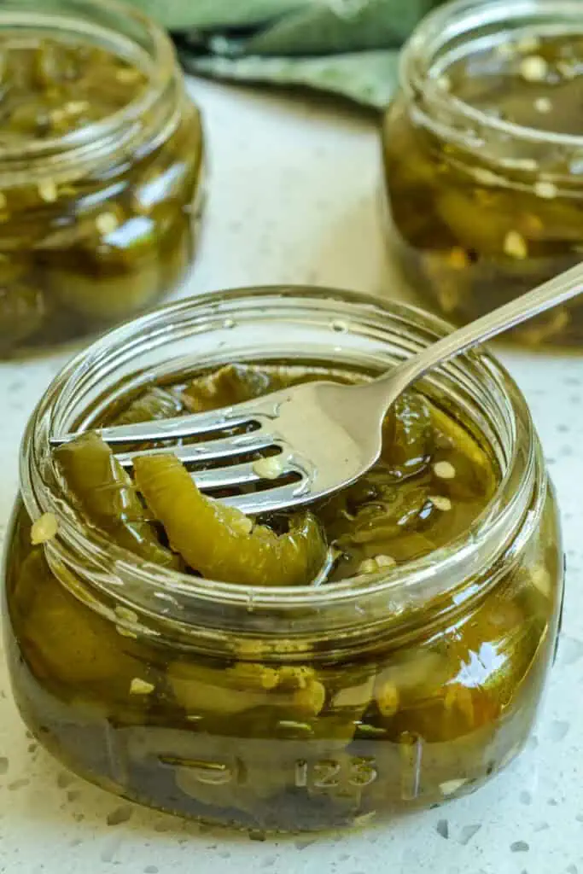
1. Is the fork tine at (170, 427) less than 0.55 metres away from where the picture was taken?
Yes
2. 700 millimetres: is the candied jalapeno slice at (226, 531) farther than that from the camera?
No
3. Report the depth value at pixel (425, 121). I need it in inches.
Approximately 16.3 inches
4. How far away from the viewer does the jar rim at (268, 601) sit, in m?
Approximately 0.278 metres
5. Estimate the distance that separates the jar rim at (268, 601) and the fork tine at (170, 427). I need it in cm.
Approximately 5.2 centimetres
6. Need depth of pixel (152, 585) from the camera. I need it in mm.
Approximately 282 millimetres
